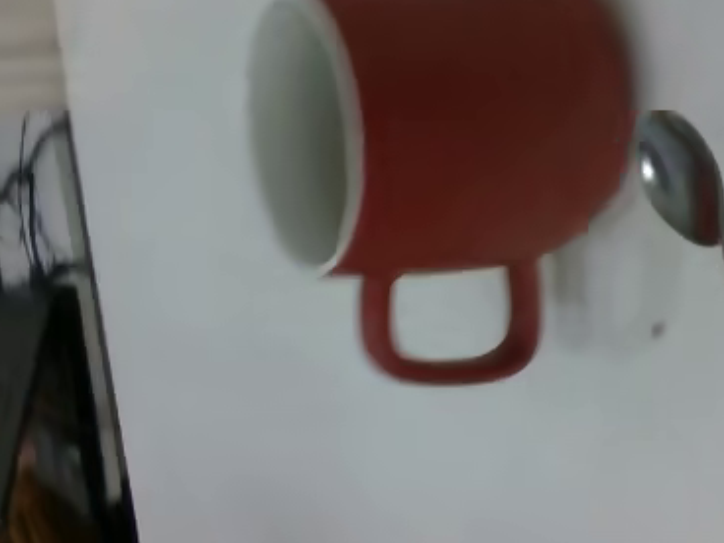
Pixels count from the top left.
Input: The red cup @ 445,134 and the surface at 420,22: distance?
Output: It's about 0.030 m.
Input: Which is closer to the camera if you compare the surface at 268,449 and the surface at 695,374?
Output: The surface at 695,374 is closer.
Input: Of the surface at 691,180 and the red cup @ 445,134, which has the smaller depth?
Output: The surface at 691,180, I think.
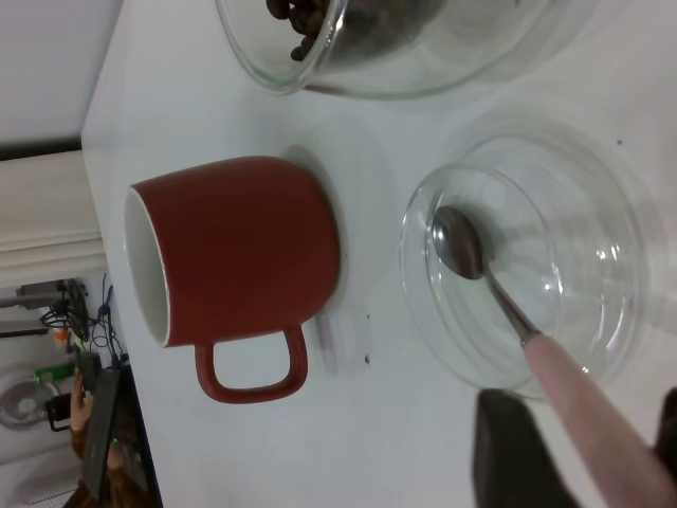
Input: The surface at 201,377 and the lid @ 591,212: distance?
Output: It's about 0.202 m.
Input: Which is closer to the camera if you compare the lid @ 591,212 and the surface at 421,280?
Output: The lid @ 591,212 is closer.
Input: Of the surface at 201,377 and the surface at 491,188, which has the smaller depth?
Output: The surface at 491,188, I think.
